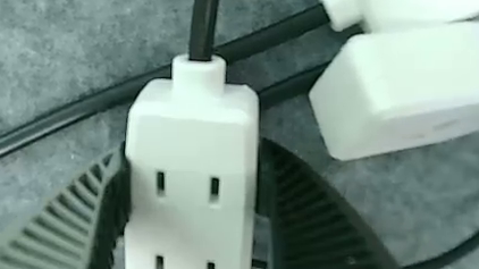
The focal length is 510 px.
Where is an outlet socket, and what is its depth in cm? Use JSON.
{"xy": [190, 187], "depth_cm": 11.1}
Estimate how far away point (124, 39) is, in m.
0.12
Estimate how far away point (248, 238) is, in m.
0.11
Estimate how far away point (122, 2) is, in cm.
12.0
